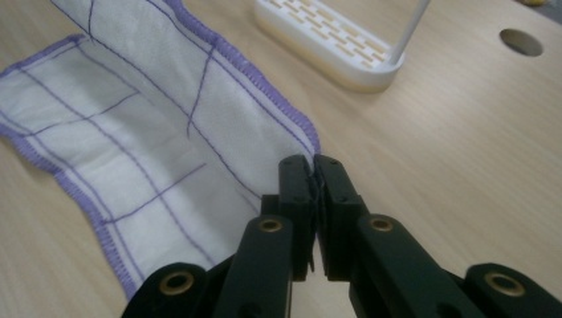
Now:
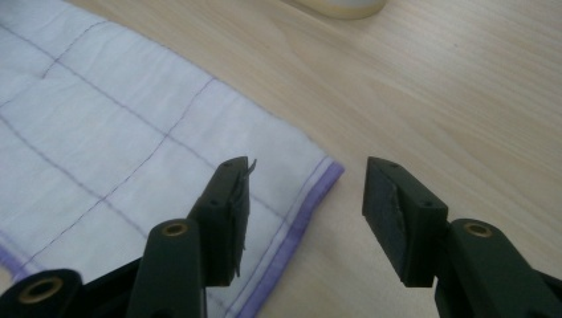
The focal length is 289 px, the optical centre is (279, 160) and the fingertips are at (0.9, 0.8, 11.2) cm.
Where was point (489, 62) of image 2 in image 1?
[462, 146]
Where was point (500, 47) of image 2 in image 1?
[472, 135]
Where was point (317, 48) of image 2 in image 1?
[332, 112]
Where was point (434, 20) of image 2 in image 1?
[426, 105]
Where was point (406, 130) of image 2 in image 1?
[390, 189]
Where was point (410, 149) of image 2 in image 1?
[391, 204]
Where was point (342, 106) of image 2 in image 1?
[344, 162]
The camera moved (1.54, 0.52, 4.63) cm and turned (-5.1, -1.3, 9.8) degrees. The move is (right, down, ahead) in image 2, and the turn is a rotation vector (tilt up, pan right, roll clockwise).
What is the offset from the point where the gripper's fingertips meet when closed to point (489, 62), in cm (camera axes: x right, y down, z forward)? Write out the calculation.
Same point in image 1: (462, 146)
Lens distortion: small
Corrected for the turn = (462, 146) rotated by (5.1, 1.3, -9.8) degrees = (466, 87)
Shift in y = 87 - 62 = 25 px
Pixels from centre = 87 - 160 = -73 px
Depth = (focal length · move down - pixels from centre · move ahead) / shift = (289 · 0.52 - (-73) · 4.63) / 25 = (150.28 - (-337.99)) / 25 = 488.27 / 25 = 19.5 cm
Right of the camera ≈ 14.4 cm
Down from the camera ≈ -6.6 cm
From the fingertips = (right, down, depth) - fingertips = (14.4, -6.6, 19.5) - (0.9, 0.8, 11.2) = (13.5, -7.4, 8.3) cm
Would the fingertips close on that exact spot? no
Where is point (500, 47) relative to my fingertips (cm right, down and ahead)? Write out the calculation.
Same point in image 1: (472, 135)
Lens distortion: small
Corrected for the turn = (472, 135) rotated by (5.1, 1.3, -9.8) degrees = (475, 74)
Shift in y = 74 - 47 = 27 px
Pixels from centre = 74 - 160 = -86 px
Depth = (focal length · move down - pixels from centre · move ahead) / shift = (289 · 0.52 - (-86) · 4.63) / 27 = (150.28 - (-398.18)) / 27 = 548.46 / 27 = 20.3 cm
Right of the camera ≈ 15.7 cm
Down from the camera ≈ -8.0 cm
From the fingertips = (right, down, depth) - fingertips = (15.7, -8.0, 20.3) - (0.9, 0.8, 11.2) = (14.8, -8.8, 9.1) cm
Would the fingertips close on that exact spot? no
